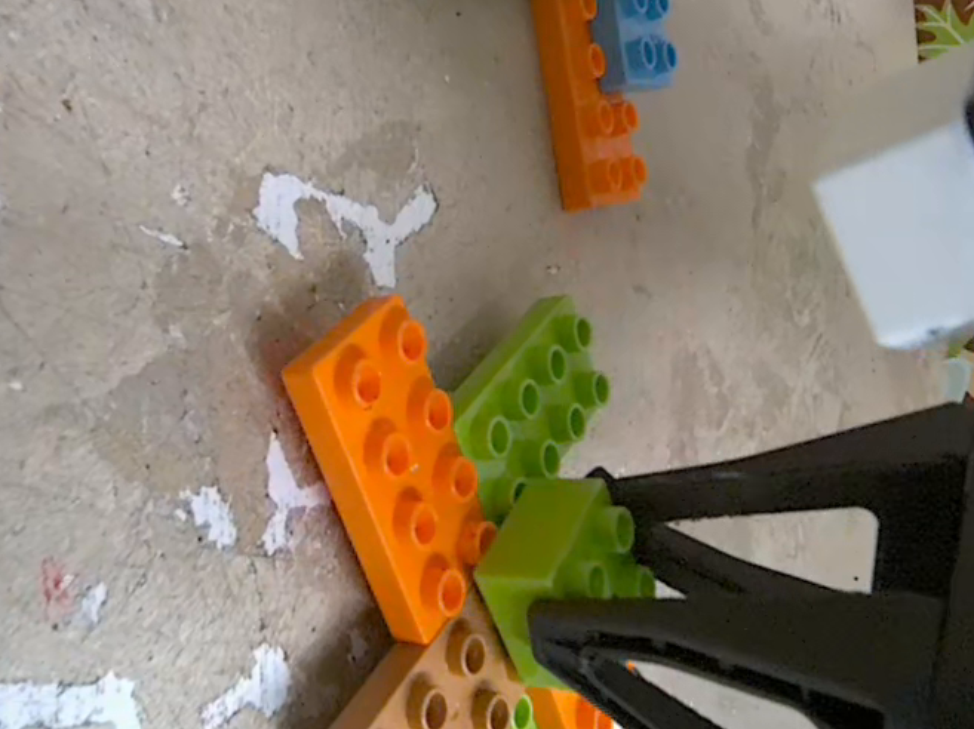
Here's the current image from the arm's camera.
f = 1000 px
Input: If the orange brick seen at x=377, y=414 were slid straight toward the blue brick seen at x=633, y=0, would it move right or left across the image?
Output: right
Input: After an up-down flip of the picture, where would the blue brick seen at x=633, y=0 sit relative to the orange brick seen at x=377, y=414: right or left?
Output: right
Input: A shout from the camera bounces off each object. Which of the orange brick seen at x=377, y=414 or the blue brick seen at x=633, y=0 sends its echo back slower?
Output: the blue brick
